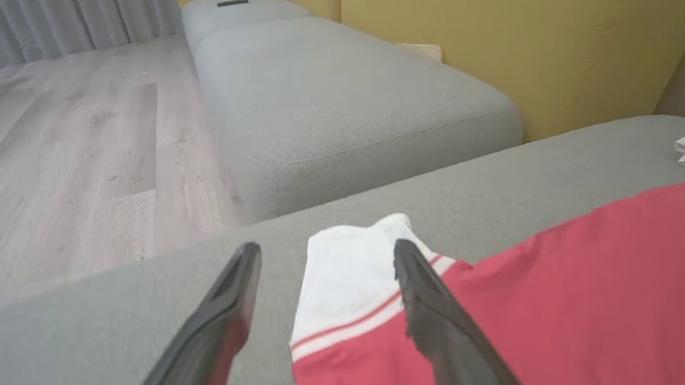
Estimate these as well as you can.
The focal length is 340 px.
| excess range of the pale grey ottoman @ (x=331, y=95) relative to the sleeve @ (x=346, y=283) | 42 centimeters |
| distance between the yellow backrest @ (x=505, y=25) and the sleeve @ (x=346, y=283) | 73 centimeters |
| depth of the spot at pixel (x=443, y=47) | 95 centimeters |
| lens-to-spot at pixel (x=213, y=51) distance | 112 centimeters |
